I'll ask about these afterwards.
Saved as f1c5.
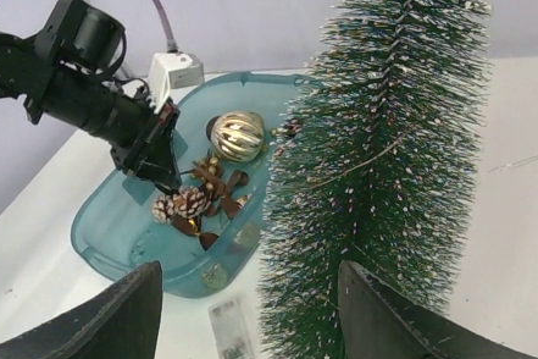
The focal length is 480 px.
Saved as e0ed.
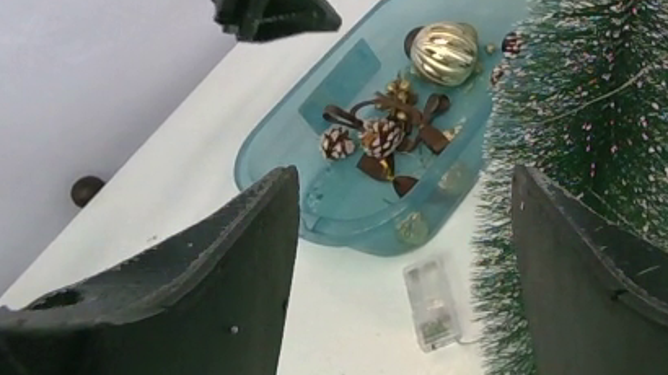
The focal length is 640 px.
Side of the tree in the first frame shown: right.
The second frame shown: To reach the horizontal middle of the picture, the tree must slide left.
